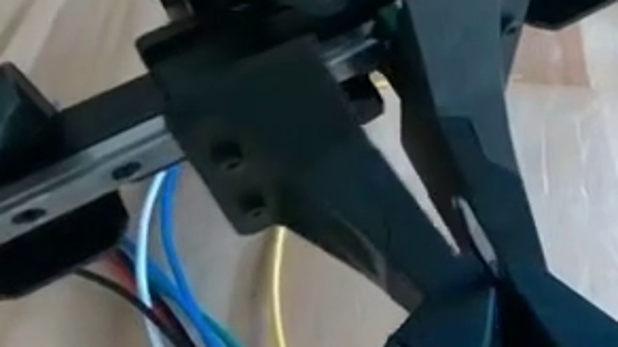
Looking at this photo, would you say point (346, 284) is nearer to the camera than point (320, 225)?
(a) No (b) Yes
a
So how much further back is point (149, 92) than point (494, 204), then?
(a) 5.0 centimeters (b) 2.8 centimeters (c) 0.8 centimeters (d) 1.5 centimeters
b
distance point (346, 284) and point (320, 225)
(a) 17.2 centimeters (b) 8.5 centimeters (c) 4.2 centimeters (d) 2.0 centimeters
b
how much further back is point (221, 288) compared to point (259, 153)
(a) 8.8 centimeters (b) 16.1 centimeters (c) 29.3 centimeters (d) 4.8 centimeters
a
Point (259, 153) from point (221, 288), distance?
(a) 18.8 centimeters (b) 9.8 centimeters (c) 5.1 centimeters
b
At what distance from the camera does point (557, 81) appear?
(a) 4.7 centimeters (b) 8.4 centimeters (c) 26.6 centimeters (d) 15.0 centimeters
c
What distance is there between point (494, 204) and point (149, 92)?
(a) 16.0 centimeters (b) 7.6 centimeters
b
